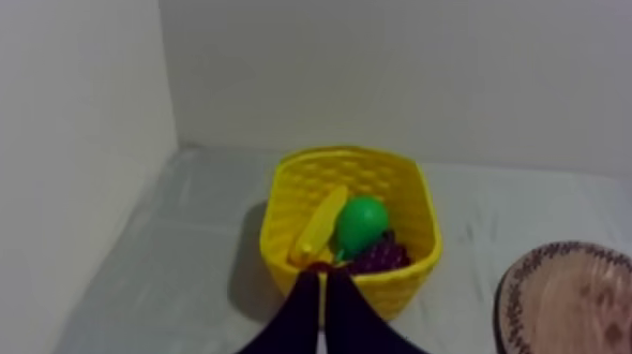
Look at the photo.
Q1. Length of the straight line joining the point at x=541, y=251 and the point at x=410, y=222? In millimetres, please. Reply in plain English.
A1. I get 210 millimeters.

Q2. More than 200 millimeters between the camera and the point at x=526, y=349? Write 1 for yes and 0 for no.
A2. 1

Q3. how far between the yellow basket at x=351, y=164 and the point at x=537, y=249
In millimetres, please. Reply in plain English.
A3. Just about 297 millimeters.

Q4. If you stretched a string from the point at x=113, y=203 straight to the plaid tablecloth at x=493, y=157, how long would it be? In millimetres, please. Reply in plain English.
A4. I can't spot any plaid tablecloth.

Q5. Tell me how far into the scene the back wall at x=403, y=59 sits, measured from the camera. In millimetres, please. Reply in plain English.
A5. It's 644 millimeters away.

